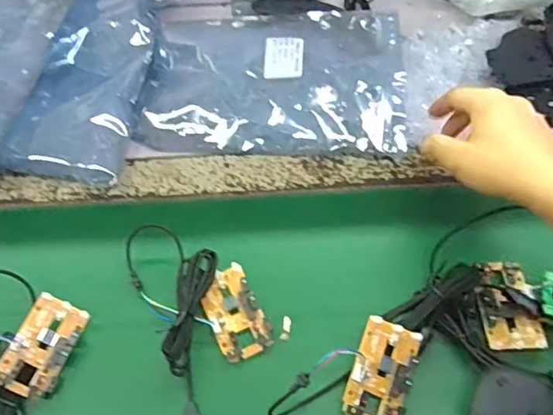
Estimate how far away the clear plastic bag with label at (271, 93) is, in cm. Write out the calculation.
Edges: (144, 86), (405, 86)
True size: about 28.0 cm
Size in pixels = 405 - 144 = 261 px
Focal length: about 540 px
Depth = focal length * true size / size in pixels = 540 * 28.0 / 261 = 57.9 cm
